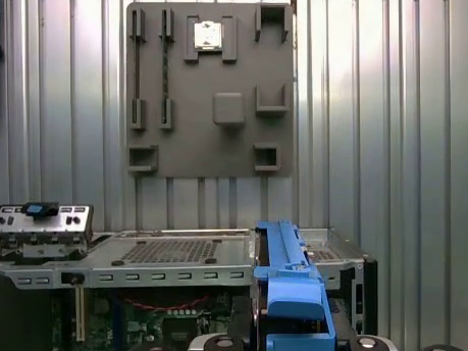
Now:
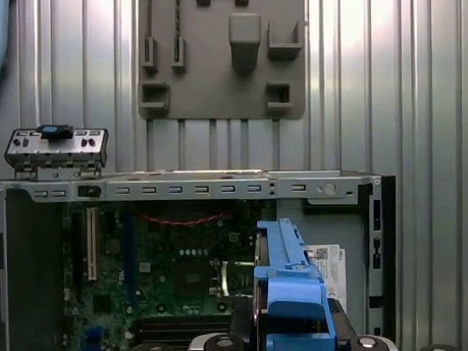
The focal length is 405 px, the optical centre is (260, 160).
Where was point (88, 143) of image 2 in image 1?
[73, 221]
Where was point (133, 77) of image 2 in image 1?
[121, 135]
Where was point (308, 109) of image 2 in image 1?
[296, 165]
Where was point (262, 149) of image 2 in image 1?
[250, 205]
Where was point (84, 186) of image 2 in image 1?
[67, 273]
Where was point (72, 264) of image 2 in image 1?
[61, 323]
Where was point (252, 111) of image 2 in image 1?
[240, 170]
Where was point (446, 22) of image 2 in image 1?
[434, 78]
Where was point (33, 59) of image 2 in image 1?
[21, 118]
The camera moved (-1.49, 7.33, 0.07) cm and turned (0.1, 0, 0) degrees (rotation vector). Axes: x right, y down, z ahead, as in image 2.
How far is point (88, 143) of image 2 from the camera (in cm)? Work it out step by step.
Match in image 1: (73, 221)
Lens distortion: small
With the camera's turn undone = (73, 221) rotated by (-0.1, 0, 0) degrees = (73, 222)
Disparity in y = 222 − 143 = 79 px
Pixels from centre = 222 − 160 = 62 px
Depth = (focal length × move down − pixels from centre × move ahead) / disparity = (405 × 7.33 − 62 × 0.07) / 79 = (2968.65 − 4.34) / 79 = 2964.31 / 79 = 37.5 cm
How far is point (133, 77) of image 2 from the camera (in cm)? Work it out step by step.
Match in image 1: (121, 135)
Lens distortion: small
With the camera's turn undone = (121, 135) rotated by (-0.1, 0, 0) degrees = (121, 136)
Disparity in y = 136 − 77 = 59 px
Pixels from centre = 136 − 160 = -24 px
Depth = (focal length × move down − pixels from centre × move ahead) / disparity = (405 × 7.33 − (-24) × 0.07) / 59 = (2968.65 − (-1.68)) / 59 = 2970.33 / 59 = 50.3 cm
